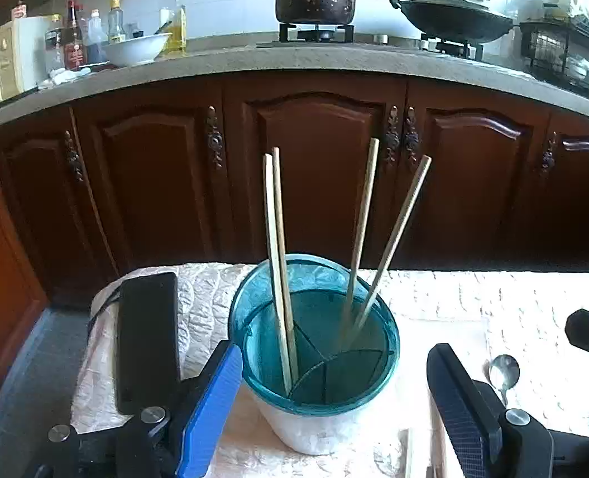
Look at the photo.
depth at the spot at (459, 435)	7.5 cm
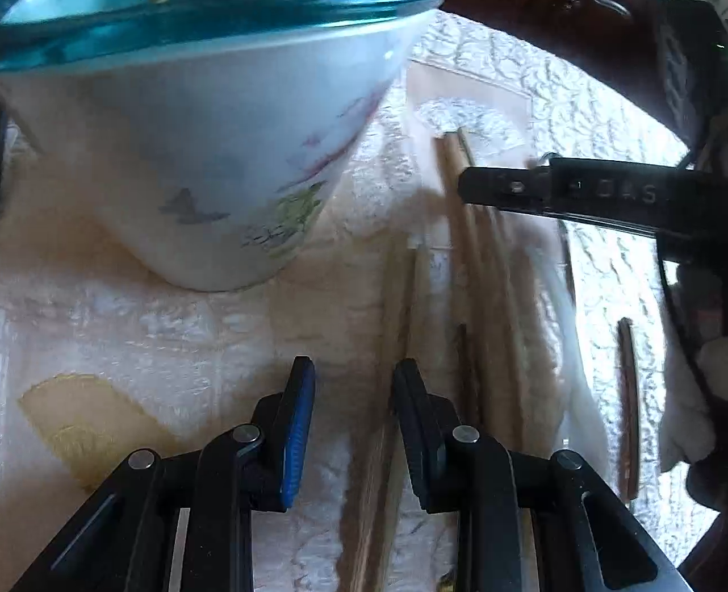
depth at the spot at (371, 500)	11.4 cm
